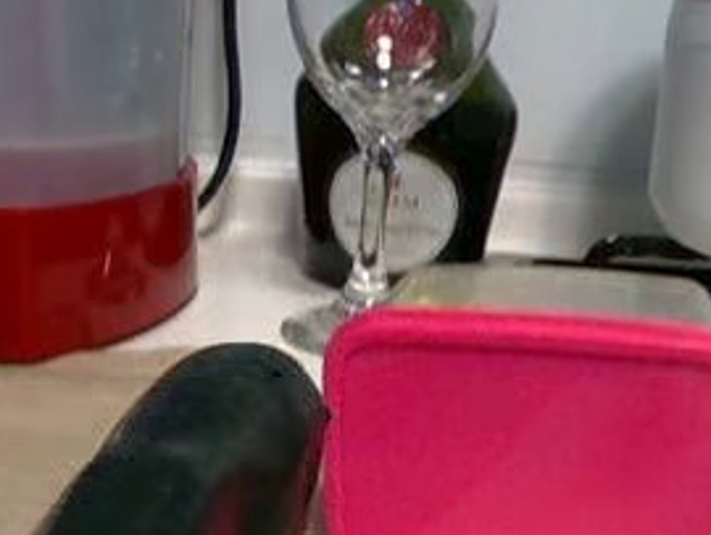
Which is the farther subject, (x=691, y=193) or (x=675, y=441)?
(x=691, y=193)

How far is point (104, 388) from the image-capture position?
339 mm

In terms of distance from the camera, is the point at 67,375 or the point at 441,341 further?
the point at 67,375

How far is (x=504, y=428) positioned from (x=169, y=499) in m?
0.151

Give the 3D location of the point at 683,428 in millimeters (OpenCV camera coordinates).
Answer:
(66, 32, 207)

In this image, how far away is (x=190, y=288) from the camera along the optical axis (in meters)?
0.448

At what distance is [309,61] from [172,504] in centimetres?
34.2

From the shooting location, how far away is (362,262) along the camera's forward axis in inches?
17.56

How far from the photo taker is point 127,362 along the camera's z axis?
1.203ft

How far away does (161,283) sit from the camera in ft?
1.362

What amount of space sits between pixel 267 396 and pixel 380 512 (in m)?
0.143

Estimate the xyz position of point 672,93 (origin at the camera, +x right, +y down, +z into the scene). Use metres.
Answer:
(0.126, -0.069, 0.416)

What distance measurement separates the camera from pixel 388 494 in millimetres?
224

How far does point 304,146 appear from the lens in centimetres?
47.8

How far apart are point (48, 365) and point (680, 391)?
0.721 feet

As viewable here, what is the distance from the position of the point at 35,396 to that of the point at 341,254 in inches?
6.96

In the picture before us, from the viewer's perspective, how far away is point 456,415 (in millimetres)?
216

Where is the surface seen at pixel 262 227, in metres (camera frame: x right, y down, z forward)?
(-0.046, -0.019, 0.551)

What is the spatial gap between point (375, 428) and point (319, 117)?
0.861ft

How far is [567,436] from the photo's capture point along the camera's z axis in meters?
0.212
